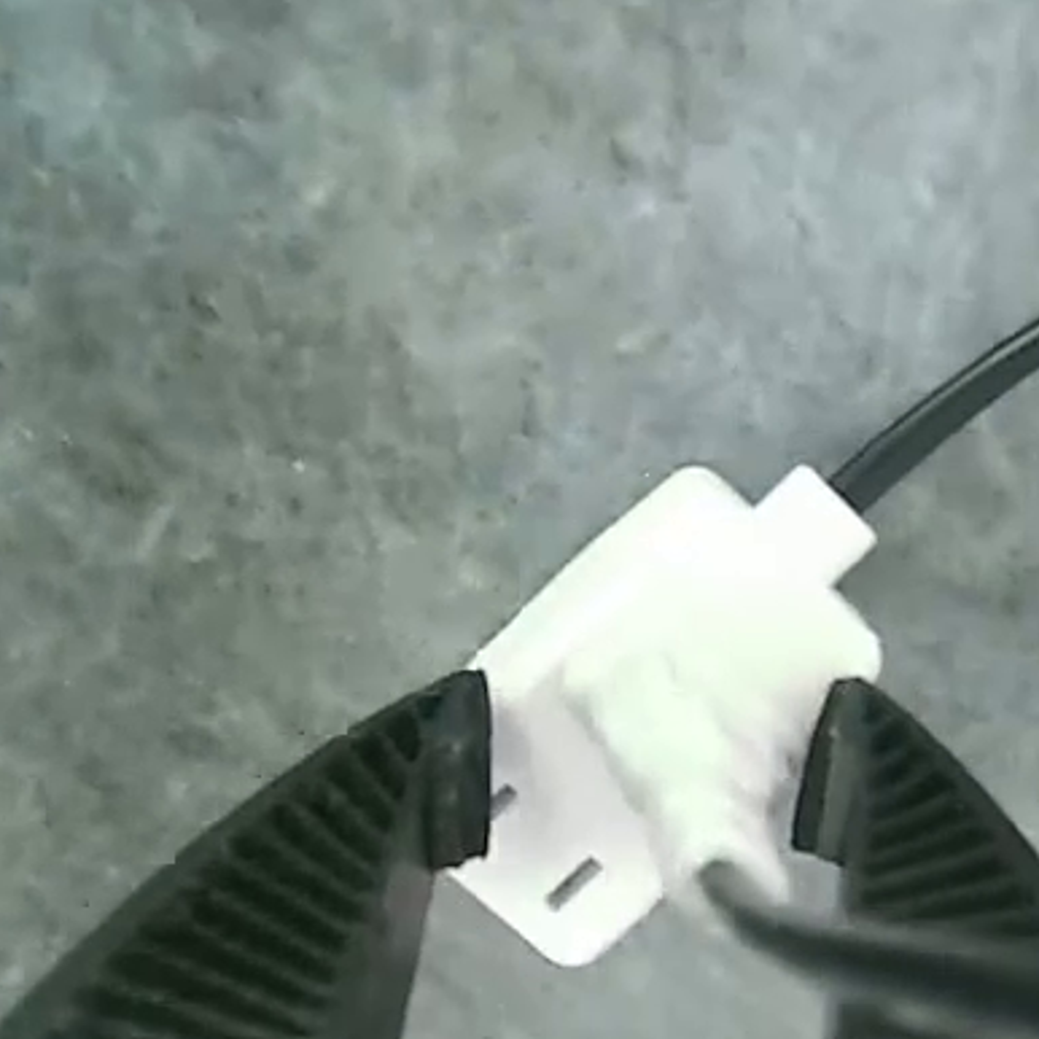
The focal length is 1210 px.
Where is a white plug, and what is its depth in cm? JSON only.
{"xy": [660, 682], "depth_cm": 12.1}
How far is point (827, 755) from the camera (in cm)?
11.6
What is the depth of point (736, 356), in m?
0.13
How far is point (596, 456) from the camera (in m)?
0.13
